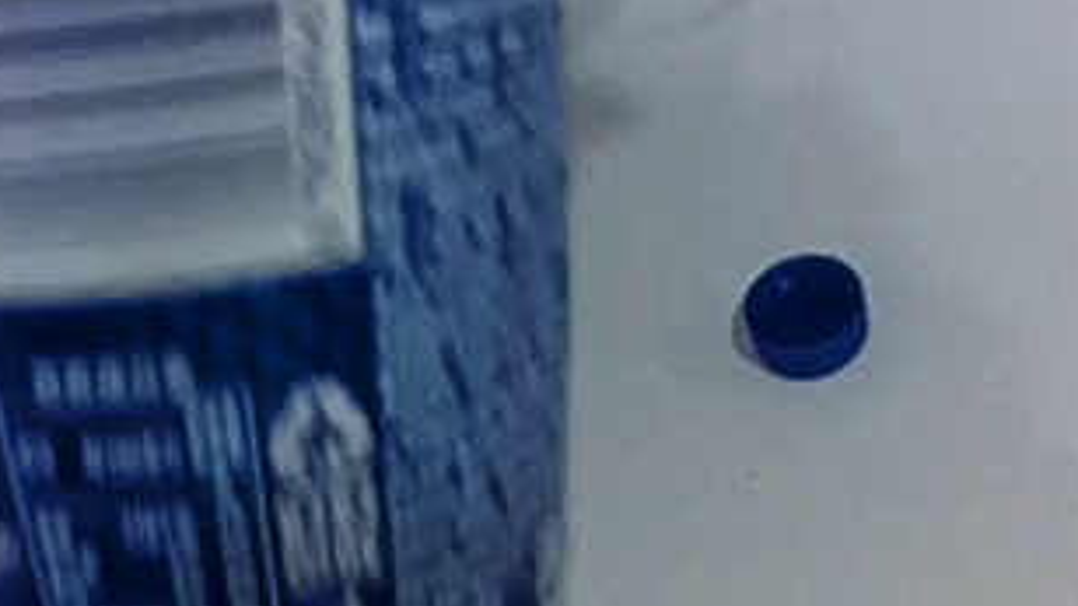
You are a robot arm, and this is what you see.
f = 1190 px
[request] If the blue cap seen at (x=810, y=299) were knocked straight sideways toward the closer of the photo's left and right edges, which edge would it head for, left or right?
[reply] right
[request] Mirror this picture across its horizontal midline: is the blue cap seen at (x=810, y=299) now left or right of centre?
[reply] right
